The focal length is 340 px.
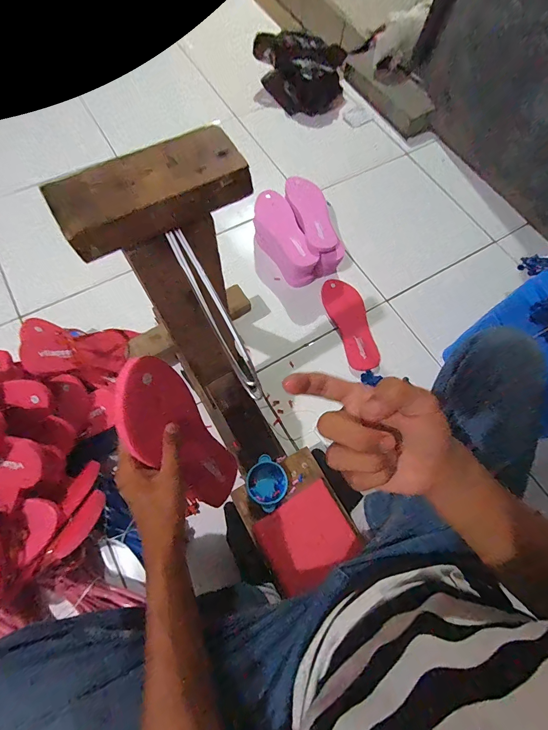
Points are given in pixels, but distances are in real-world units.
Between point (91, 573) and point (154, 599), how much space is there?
338mm

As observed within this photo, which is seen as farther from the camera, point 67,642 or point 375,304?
point 375,304

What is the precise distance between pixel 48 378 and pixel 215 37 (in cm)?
116.4

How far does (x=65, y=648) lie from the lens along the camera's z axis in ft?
1.168

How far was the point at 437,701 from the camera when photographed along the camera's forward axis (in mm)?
205

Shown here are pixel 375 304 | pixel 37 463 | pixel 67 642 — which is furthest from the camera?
pixel 375 304

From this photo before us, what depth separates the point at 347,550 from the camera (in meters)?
0.555

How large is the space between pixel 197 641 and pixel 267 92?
1351 mm

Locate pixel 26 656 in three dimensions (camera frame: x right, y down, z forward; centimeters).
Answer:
(-24.3, 28.6, 33.1)

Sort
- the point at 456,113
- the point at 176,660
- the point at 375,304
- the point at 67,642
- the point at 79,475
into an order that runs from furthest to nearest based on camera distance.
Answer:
1. the point at 456,113
2. the point at 375,304
3. the point at 79,475
4. the point at 67,642
5. the point at 176,660

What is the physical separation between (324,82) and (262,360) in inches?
35.80

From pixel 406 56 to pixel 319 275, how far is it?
0.772 meters

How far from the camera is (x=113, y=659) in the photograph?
14.89 inches

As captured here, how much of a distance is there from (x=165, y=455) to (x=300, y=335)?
51.3 cm

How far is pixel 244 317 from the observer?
79.5 centimetres

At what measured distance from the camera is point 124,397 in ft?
1.091

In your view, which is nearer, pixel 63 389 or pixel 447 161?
pixel 63 389

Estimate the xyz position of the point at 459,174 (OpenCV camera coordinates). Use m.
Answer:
(0.559, -0.576, 1.019)

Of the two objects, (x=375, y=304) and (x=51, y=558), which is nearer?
(x=51, y=558)

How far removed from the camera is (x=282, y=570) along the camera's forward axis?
53.9cm

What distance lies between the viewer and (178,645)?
12.29 inches

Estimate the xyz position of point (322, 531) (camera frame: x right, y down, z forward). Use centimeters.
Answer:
(8.2, 28.1, 56.8)

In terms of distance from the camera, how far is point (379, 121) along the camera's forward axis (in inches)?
42.27
